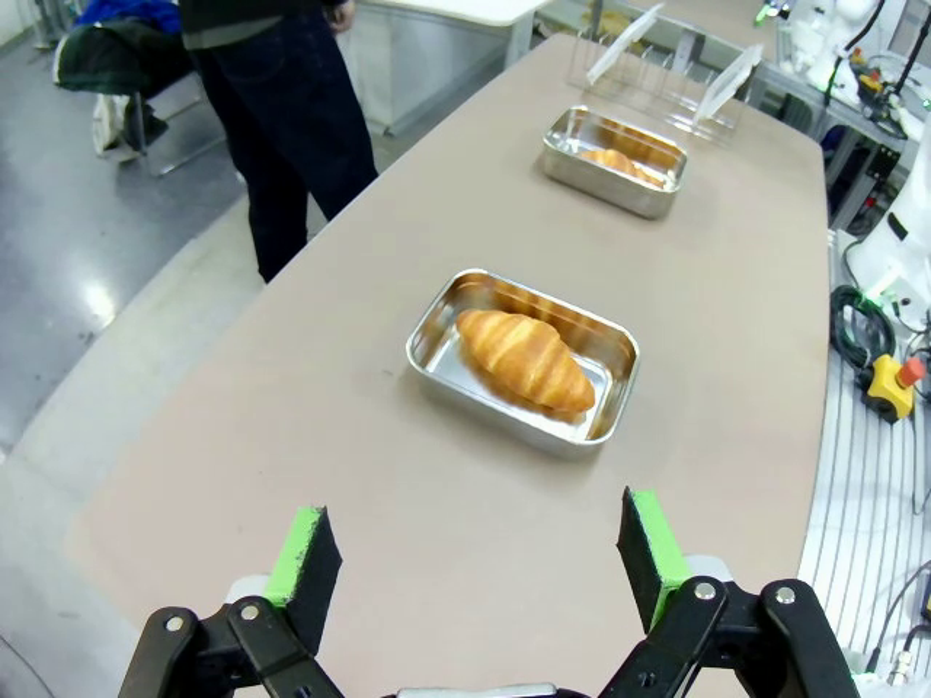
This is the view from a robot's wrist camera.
the croissant @ (x=525, y=355) actual length: 13.6 cm
the croissant @ (x=525, y=355) camera range: 45.5 cm
the croissant @ (x=525, y=355) breadth: 6.8 cm
